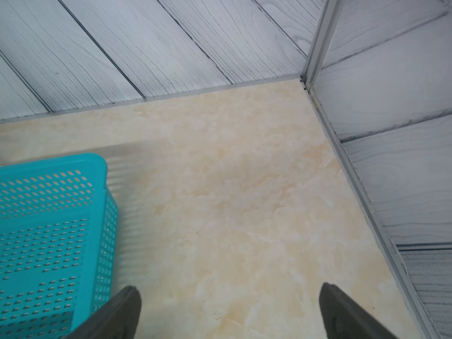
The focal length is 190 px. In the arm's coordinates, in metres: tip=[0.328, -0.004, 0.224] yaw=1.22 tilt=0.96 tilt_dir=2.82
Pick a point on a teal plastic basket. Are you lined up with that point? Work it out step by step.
Teal plastic basket: at (41, 208)
Spot straight below the gripper: (236, 290)
Gap right in the image ≈ -0.333 m
Gap up in the image ≈ 0.109 m
Image right, in the arm's axes = (cos(yaw), sin(yaw)) = (cos(1.22), sin(1.22)) = (0.344, 0.939)
Image up, in the arm's axes = (-sin(yaw), cos(yaw)) = (-0.939, 0.344)
Move = gap right · image right + gap up · image up = -0.333 · (0.344, 0.939) + 0.109 · (-0.939, 0.344) = (-0.217, -0.275) m
New position = tip + move = (0.328, -0.004) + (-0.217, -0.275) = (0.111, -0.279) m
Distance to move = √((-0.217)² + (-0.275)²) = 0.350 m
Lined up (within 0.02 m)? 0.350 ≥ 0.02, so no
